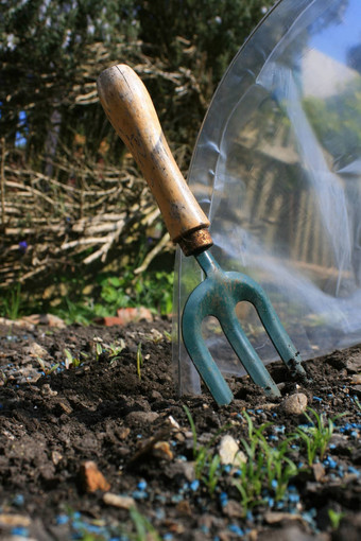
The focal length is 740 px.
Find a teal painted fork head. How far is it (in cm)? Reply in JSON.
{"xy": [224, 311], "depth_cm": 50.1}
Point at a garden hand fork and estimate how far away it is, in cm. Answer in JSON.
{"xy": [193, 240], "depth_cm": 48.8}
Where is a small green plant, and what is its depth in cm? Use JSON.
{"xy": [262, 467], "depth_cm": 39.2}
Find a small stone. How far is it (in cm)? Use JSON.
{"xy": [230, 452], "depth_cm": 39.7}
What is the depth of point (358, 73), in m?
0.551
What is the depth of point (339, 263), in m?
0.586
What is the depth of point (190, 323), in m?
0.485
